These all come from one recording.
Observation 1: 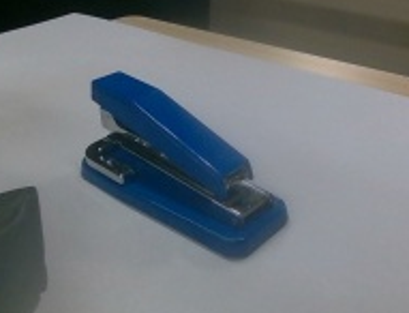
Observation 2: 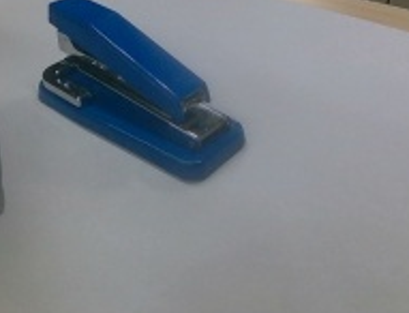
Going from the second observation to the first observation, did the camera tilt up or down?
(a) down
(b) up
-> b
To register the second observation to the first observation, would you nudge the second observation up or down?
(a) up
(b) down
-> b
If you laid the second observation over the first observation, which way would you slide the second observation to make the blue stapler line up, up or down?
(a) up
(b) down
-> b
